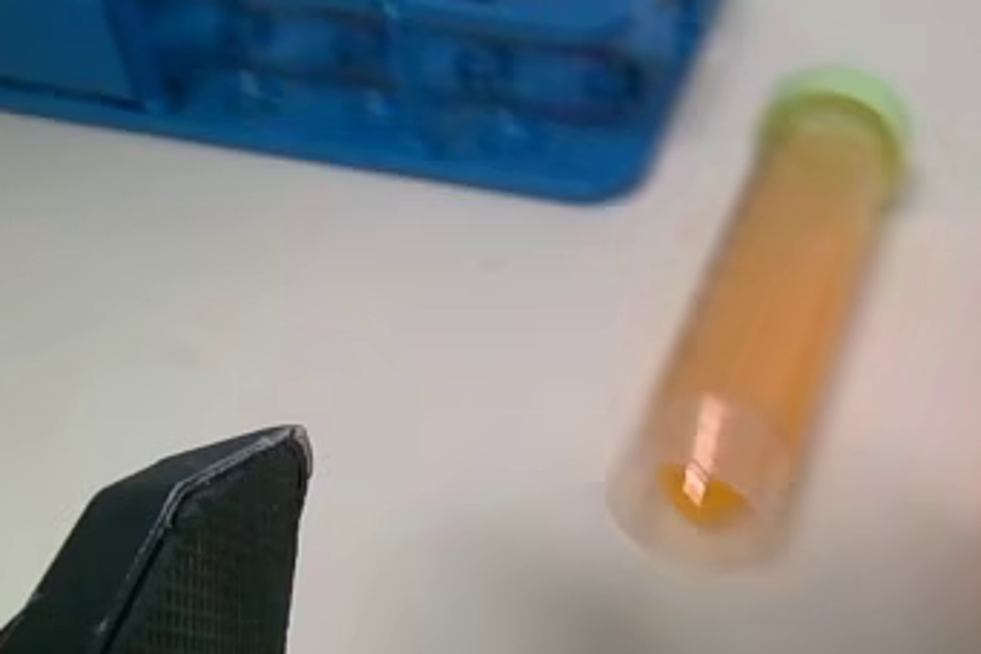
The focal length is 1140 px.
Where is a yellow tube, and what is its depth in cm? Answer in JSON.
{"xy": [704, 491], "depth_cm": 19.9}
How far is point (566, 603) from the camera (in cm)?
18.9
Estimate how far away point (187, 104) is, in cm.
28.0
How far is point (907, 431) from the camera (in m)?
0.215
